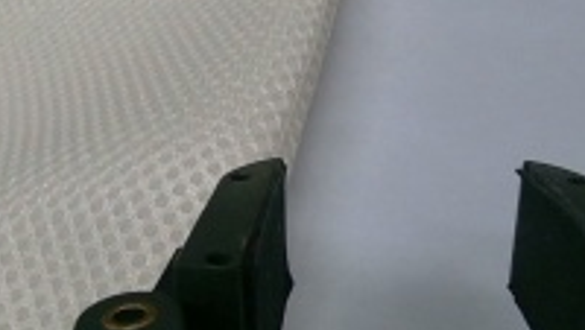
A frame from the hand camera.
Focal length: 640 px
Compute the depth of pixel [267, 302] in camera coordinates. (in cm) Digits only.
8.3
Tell me if pixel [36, 211] is beyond 30 centimeters from the camera.
No.
Tell me how far into the scene pixel [127, 202] sits, measured from the camera. (in cm) Digits only.
13.7
Check: pixel [413, 167] nearer than 9 centimeters to camera?
No.
